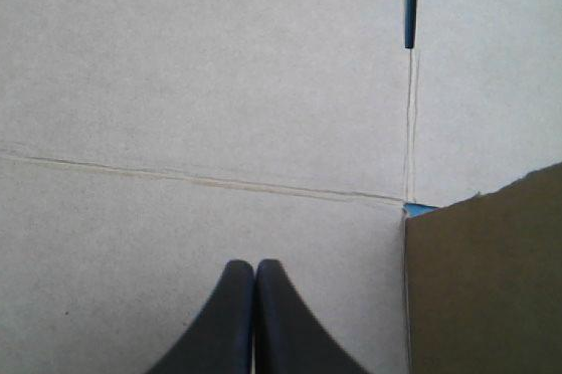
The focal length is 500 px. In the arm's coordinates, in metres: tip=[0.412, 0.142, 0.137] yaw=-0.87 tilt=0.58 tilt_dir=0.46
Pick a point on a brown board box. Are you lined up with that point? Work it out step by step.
Brown board box: pixel (487, 256)
Where the gripper would land: (224, 286)
Offset right in the picture ≈ 0.069 m
Offset up in the picture ≈ 0.011 m
Picture right, in the arm's axes = (cos(yaw), sin(yaw)) = (cos(-0.87), sin(-0.87)) = (0.645, -0.764)
Picture up, in the arm's axes = (-sin(yaw), cos(yaw)) = (0.764, 0.645)
Move = offset right × picture right + offset up × picture up = 0.069 × (0.645, -0.764) + 0.011 × (0.764, 0.645) = (0.053, -0.046) m
Target = tip + move = (0.412, 0.142) + (0.053, -0.046) = (0.465, 0.096) m
Distance to move = √(0.053² + (-0.046)²) = 0.070 m
Lined up (within 0.02 m)? 0.070 ≥ 0.02, so no
